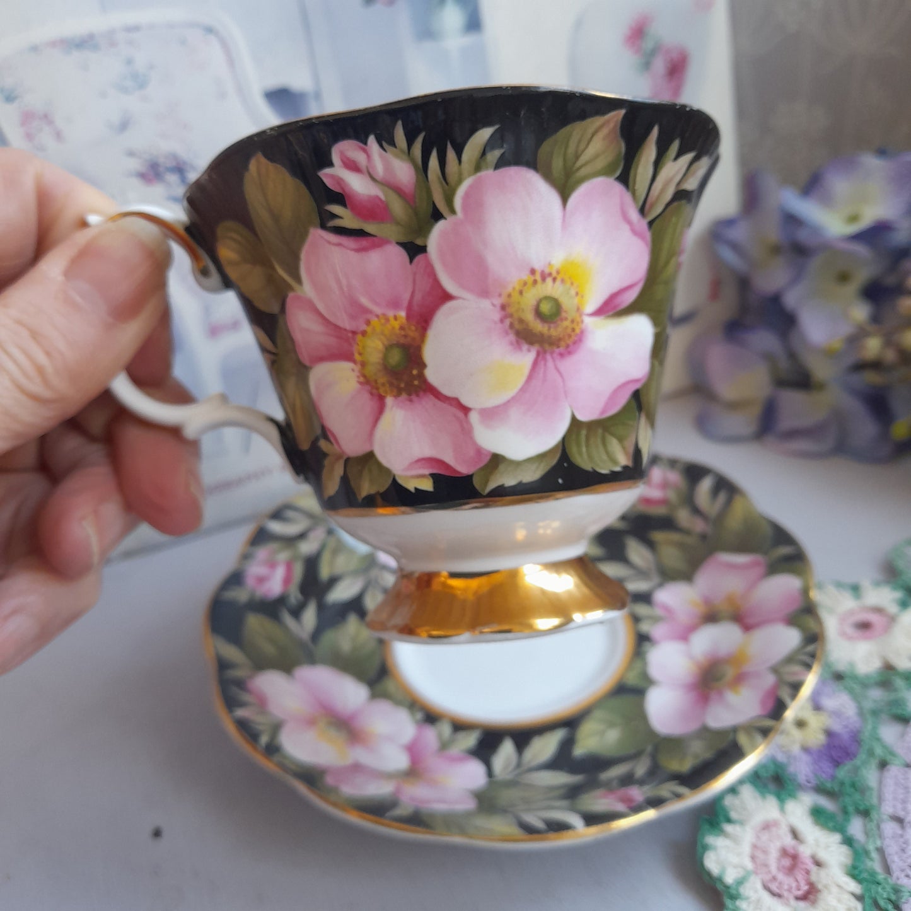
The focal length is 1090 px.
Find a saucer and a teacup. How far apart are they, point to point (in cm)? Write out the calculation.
Saucer: at (533, 691), depth: about 21.4 cm
Teacup: at (458, 329), depth: about 16.4 cm
Difference in the image plane: about 6.7 cm
Depth difference = 21.4 - 16.4 = 5.0 cm
Distance = sqrt(difference in the image plane^2 + depth difference^2) = sqrt(6.7^2 + 5.0^2) = 8.4 cm
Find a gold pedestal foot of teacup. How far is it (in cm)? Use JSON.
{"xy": [497, 602], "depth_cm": 18.5}
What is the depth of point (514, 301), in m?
0.164
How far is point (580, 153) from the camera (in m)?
0.159
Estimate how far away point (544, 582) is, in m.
0.187
